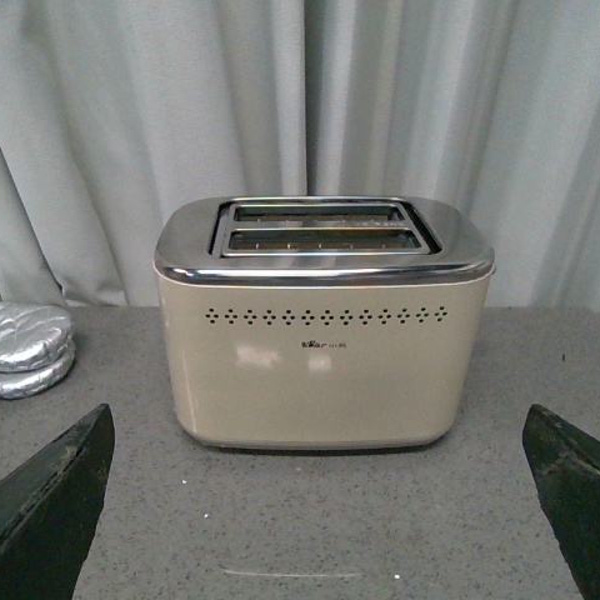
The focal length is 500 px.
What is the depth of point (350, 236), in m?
0.396
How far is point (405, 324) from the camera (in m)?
0.348
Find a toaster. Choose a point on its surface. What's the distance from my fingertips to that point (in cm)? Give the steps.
Where the fingertips would meet: at (307, 417), depth ≈ 10.0 cm
Toaster: at (324, 330), depth ≈ 34.9 cm
Forward = object depth − fingertip depth = 34.9 − 10.0 = 24.9 cm
Right of the fingertips ≈ 3.1 cm
Down from the fingertips ≈ -0.5 cm
Distance = √(forward² + right² + down²) = √(24.9² + 3.1² + (-0.5)²) = 25.1 cm
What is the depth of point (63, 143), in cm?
53.0
